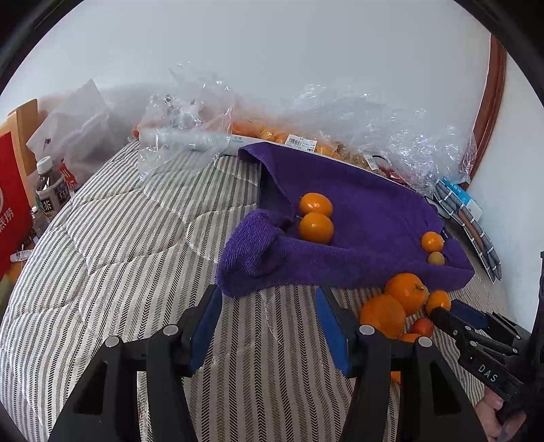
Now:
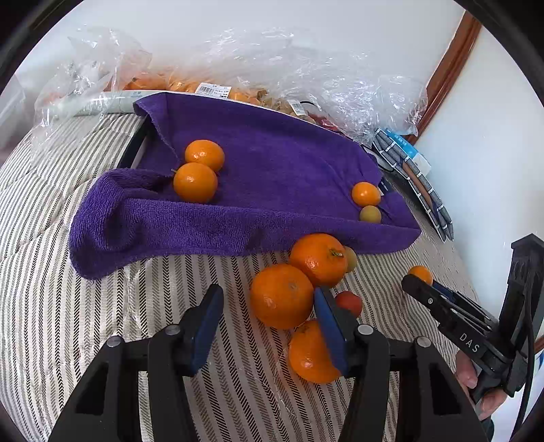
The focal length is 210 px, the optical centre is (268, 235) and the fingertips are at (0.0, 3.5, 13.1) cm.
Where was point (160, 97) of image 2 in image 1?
[265, 147]
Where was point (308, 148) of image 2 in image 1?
[384, 202]
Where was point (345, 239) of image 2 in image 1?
[421, 278]
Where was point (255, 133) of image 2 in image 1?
[343, 187]
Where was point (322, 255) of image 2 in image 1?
[410, 288]
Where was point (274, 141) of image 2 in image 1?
[358, 195]
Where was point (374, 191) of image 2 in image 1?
[438, 239]
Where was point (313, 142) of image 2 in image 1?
[387, 196]
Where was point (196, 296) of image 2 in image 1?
[320, 318]
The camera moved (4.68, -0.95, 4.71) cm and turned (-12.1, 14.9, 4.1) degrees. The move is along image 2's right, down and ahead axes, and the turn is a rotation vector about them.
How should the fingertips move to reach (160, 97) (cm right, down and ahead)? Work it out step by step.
Match in image 1: (265, 147)
Lens distortion: too large to triangulate
Depth by eye ≈ 18.6 cm
Right of the camera ≈ -13.0 cm
Down from the camera ≈ -16.7 cm
Offset = (right, down, depth) - fingertips = (-13.0, -16.7, 18.6) - (0.0, 3.5, 13.1) = (-13.0, -20.2, 5.5) cm
Would closing now pinch that exact spot? no
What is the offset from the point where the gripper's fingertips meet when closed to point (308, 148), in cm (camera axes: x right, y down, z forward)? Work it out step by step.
Match in image 1: (384, 202)
Lens distortion: too large to triangulate
Depth by eye ≈ 28.7 cm
Right of the camera ≈ 5.9 cm
Down from the camera ≈ -12.9 cm
Offset = (right, down, depth) - fingertips = (5.9, -12.9, 28.7) - (0.0, 3.5, 13.1) = (5.9, -16.4, 15.6) cm
Would closing now pinch that exact spot? no
